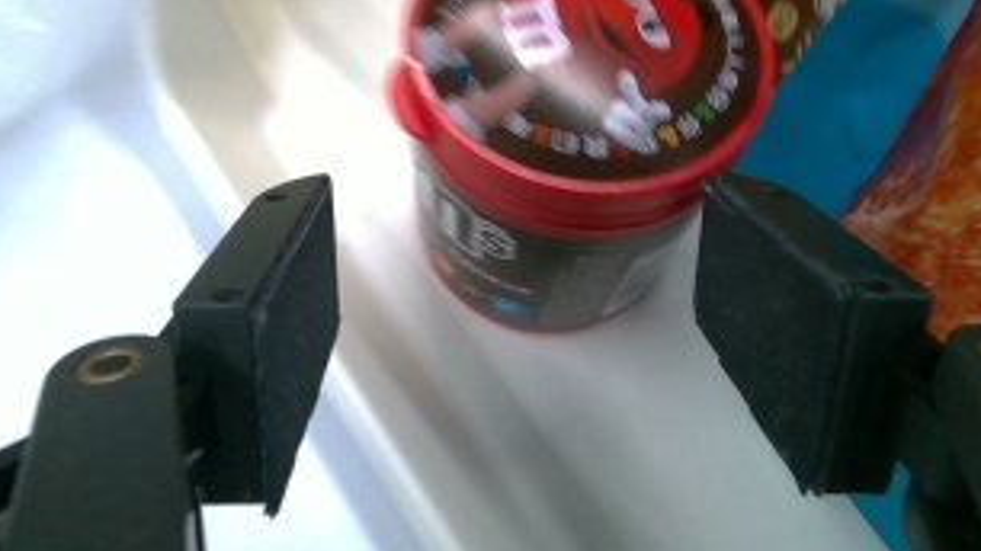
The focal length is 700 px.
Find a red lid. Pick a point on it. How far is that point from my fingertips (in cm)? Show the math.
Where the fingertips would meet: at (515, 217), depth ≈ 11.2 cm
Red lid: at (581, 84), depth ≈ 11.4 cm
Forward = object depth − fingertip depth = 11.4 − 11.2 = 0.2 cm
Right of the fingertips ≈ 1.1 cm
Down from the fingertips ≈ -2.1 cm
Straight-line distance = √(forward² + right² + down²) = √(0.2² + 1.1² + (-2.1)²) = 2.4 cm
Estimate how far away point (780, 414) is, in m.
0.08
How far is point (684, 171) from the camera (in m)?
0.10
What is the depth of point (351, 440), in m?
0.16
